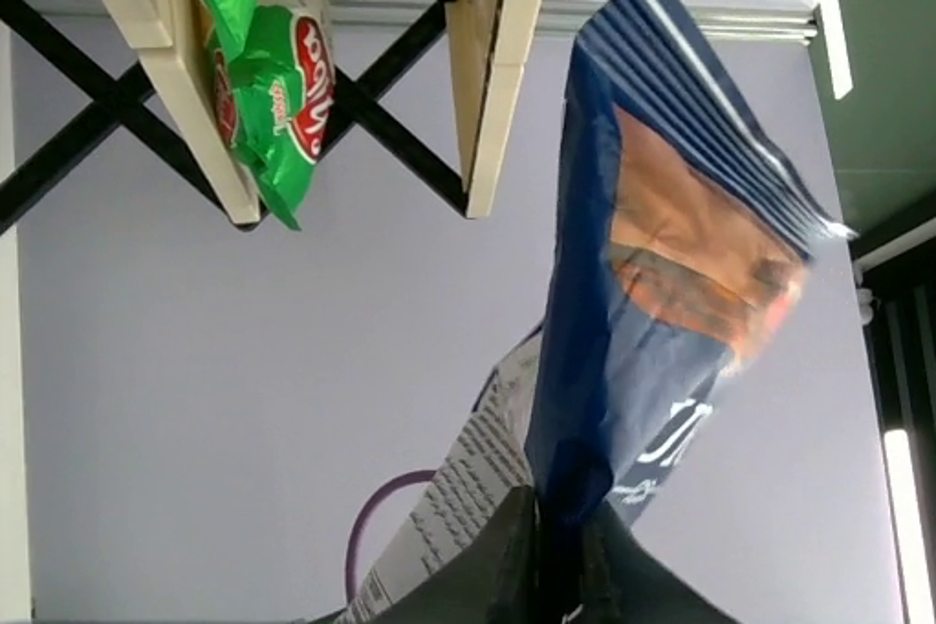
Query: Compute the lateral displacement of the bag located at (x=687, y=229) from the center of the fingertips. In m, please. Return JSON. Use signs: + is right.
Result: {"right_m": 0.023}
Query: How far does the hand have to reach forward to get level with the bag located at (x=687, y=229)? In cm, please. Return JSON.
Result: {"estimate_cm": 3.0}
